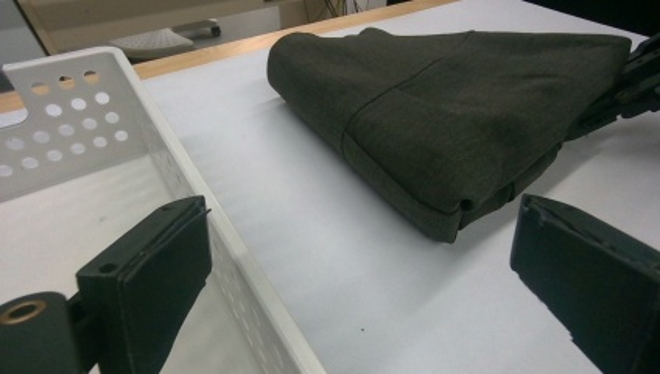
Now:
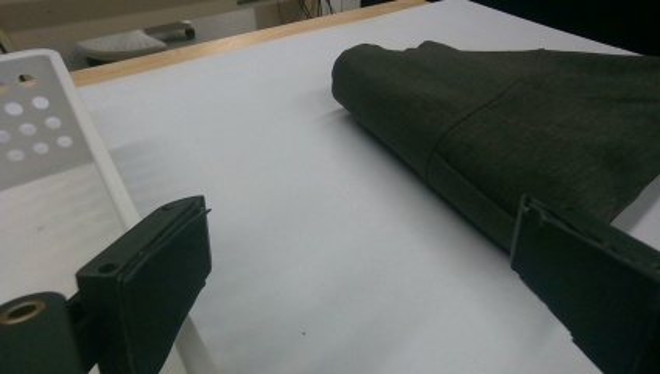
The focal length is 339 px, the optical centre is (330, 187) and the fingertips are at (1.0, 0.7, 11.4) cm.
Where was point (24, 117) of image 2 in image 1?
[86, 112]
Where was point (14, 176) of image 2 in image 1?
[76, 168]
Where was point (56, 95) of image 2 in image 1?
[117, 91]
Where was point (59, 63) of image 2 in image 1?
[124, 59]
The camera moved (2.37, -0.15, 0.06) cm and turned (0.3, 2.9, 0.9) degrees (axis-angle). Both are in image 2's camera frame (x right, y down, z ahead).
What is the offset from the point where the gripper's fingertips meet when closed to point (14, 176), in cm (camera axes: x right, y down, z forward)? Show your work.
In image 1: (76, 168)
Lens distortion: small
With the camera's turn undone = (76, 168) rotated by (-0.3, -2.9, -0.9) degrees = (48, 173)
Disparity in x = 48 - 14 = 34 px
Pixels from centre = 48 - 330 = -282 px
Depth = (focal length * move right - pixels from centre * move ahead) / disparity = (339 * 2.37 - (-282) * 0.06) / 34 = (803.43 - (-16.92)) / 34 = 820.35 / 34 = 24.1 cm
Right of the camera: about -22.7 cm
Down from the camera: about -0.8 cm
From the fingertips = (right, down, depth) - fingertips = (-22.7, -0.8, 24.1) - (1.0, 0.7, 11.4) = (-23.7, -1.5, 12.7) cm
Between the fingers? no
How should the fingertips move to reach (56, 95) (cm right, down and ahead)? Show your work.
In image 1: (117, 91)
Lens distortion: small
With the camera's turn undone = (117, 91) rotated by (-0.3, -2.9, -0.9) degrees = (91, 93)
Disparity in x = 91 - 56 = 35 px
Pixels from centre = 91 - 330 = -239 px
Depth = (focal length * move right - pixels from centre * move ahead) / disparity = (339 * 2.37 - (-239) * 0.06) / 35 = (803.43 - (-14.34)) / 35 = 817.77 / 35 = 23.4 cm
Right of the camera: about -19.1 cm
Down from the camera: about -6.4 cm
From the fingertips = (right, down, depth) - fingertips = (-19.1, -6.4, 23.4) - (1.0, 0.7, 11.4) = (-20.1, -7.1, 12.0) cm
Between the fingers? no
